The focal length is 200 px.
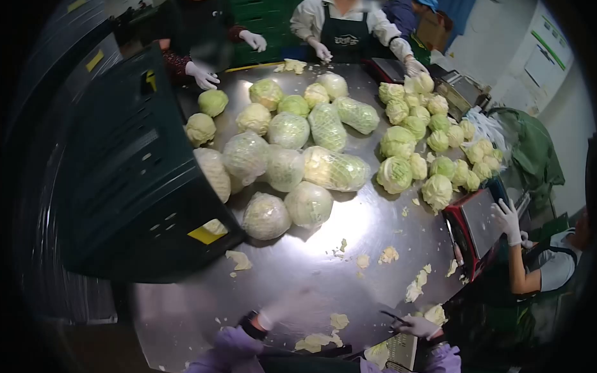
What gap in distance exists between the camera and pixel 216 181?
1.365 ft

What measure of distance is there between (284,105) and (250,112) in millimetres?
125

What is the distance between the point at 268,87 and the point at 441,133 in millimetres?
748

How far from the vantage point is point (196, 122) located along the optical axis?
1.939ft

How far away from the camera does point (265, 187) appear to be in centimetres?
64.1

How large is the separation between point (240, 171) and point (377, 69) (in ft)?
3.032

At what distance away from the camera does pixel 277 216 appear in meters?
0.468

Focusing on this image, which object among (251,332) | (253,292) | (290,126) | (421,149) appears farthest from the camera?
(421,149)

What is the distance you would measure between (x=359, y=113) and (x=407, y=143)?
0.204 m

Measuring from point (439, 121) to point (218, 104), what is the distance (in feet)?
3.270

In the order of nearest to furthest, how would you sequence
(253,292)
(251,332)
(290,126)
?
(251,332) < (253,292) < (290,126)

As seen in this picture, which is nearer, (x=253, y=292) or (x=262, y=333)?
(x=262, y=333)

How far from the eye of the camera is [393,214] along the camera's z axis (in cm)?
59.5

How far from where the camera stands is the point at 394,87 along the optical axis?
72.5cm

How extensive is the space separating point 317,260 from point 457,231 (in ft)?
1.772

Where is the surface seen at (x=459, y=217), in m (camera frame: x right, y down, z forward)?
(0.576, 0.116, 0.525)

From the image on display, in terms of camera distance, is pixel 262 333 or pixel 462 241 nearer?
pixel 262 333

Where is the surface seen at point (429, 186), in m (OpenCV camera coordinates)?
(0.451, 0.002, 0.572)

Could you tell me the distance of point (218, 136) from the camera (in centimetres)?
76.5

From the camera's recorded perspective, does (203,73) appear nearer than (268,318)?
No

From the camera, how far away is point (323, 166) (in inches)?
21.64

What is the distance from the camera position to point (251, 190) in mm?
616

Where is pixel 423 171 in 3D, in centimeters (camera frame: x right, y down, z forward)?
(45.4, -5.2, 60.8)
